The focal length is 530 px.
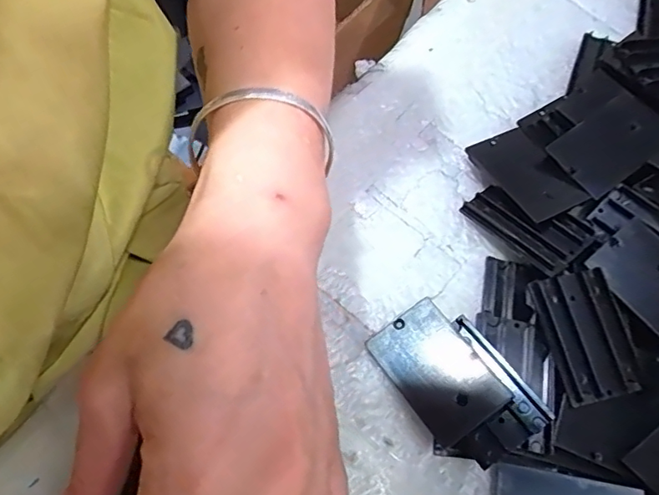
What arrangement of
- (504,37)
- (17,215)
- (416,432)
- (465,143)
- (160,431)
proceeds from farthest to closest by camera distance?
(504,37)
(465,143)
(416,432)
(17,215)
(160,431)

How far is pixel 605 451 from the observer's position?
225mm

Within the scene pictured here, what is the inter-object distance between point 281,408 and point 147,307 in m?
0.048

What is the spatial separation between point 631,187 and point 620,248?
1.41 inches

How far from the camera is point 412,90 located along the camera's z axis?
293mm

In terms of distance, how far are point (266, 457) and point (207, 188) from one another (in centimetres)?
8.2

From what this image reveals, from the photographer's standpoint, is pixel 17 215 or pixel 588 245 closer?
pixel 17 215

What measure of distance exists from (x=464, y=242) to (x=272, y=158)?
13.4 centimetres

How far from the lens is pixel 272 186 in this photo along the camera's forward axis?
0.546ft

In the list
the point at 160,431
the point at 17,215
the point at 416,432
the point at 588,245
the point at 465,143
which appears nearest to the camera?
the point at 160,431

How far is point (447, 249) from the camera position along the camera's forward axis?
0.269m

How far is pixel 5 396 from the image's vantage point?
176 millimetres

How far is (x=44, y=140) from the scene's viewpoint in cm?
15.4

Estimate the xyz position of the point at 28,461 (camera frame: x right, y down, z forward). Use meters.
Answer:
(-0.119, 0.085, 0.202)

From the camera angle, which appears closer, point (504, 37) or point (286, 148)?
point (286, 148)

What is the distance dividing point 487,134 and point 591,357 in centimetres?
12.7

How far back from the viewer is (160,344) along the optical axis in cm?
14.4

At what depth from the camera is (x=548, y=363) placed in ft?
0.779

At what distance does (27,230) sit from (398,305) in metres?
0.159

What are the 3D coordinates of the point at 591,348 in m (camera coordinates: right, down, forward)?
(0.111, 0.043, 0.232)

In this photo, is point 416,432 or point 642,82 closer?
point 416,432

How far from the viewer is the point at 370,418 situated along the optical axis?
23.2 centimetres

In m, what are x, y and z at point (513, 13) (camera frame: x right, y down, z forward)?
(0.114, -0.145, 0.335)
